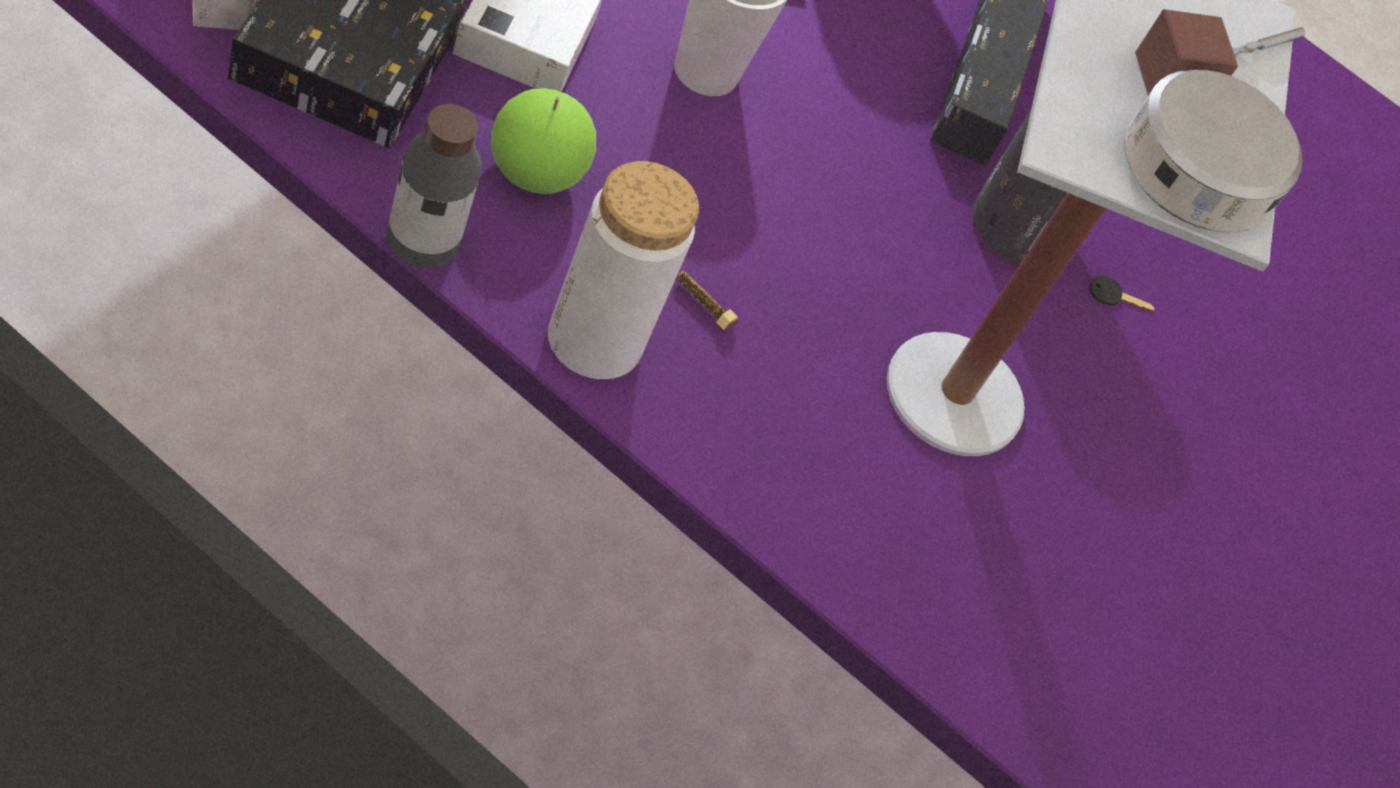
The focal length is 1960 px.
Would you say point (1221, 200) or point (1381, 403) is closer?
point (1221, 200)

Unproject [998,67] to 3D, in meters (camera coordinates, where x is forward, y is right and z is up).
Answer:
(1.419, 0.216, 0.237)

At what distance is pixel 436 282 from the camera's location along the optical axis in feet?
4.016

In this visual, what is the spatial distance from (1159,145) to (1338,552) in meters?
0.452

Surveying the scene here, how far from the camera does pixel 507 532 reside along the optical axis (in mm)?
1965

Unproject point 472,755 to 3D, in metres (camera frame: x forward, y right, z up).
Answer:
(0.866, -0.101, -0.160)

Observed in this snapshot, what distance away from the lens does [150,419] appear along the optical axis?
1925mm

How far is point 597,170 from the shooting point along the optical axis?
1313mm

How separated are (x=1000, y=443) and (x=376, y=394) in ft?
3.000

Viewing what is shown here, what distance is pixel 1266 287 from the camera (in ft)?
4.687

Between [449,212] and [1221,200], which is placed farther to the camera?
[449,212]

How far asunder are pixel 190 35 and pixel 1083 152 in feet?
2.003

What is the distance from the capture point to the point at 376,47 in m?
1.267

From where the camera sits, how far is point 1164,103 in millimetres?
980

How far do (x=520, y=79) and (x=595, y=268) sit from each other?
0.254 metres

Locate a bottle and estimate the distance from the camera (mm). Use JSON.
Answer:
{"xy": [435, 189], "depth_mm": 1166}

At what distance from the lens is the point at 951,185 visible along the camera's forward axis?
1.398 meters

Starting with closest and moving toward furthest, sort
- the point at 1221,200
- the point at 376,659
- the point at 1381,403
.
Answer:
the point at 376,659, the point at 1221,200, the point at 1381,403
